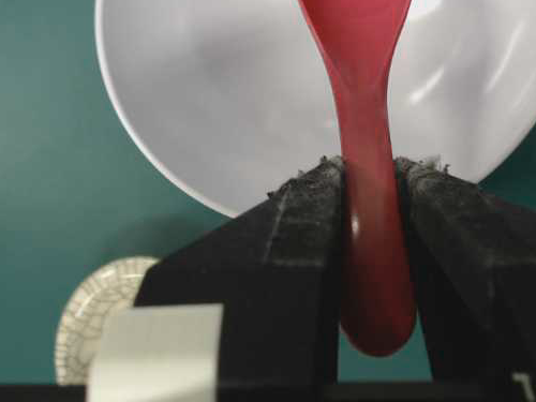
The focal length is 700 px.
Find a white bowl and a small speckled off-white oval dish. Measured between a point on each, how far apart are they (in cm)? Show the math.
White bowl: at (212, 67), depth ≈ 26.1 cm
Small speckled off-white oval dish: at (107, 292), depth ≈ 25.2 cm
Gap across the image ≈ 9.1 cm
Depth gap = 26.1 − 25.2 = 0.9 cm
Total distance = √(gap across the image² + depth gap²) = √(9.1² + 0.9²) = 9.1 cm
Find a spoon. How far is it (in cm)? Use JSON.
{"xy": [353, 15], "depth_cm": 16.5}
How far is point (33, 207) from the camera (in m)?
0.289
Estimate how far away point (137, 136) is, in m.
0.217
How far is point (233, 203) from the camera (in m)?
0.212
